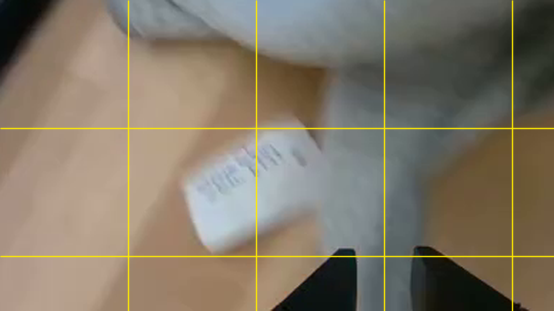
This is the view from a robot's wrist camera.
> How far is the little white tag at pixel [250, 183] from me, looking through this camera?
Relative to the camera, the little white tag at pixel [250, 183] sits at a depth of 16.6 cm.
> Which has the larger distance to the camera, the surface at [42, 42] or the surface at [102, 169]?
Given the surface at [42, 42] and the surface at [102, 169], the farther one from the lens is the surface at [42, 42].
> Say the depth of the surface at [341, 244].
The z-distance from the camera to the surface at [341, 244] is 14.9 cm.
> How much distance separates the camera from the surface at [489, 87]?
In this image, the depth of the surface at [489, 87] is roughly 15.4 cm.
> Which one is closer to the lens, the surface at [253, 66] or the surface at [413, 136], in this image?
The nearer to the camera, of the surface at [253, 66] and the surface at [413, 136], is the surface at [413, 136].
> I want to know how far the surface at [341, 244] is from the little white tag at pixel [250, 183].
The little white tag at pixel [250, 183] lies at a distance from the surface at [341, 244] of about 4.0 cm.
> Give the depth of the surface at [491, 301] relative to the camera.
The z-distance from the camera to the surface at [491, 301] is 6.9 cm.
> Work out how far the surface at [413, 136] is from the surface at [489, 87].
The distance of the surface at [413, 136] from the surface at [489, 87] is about 3.2 cm.
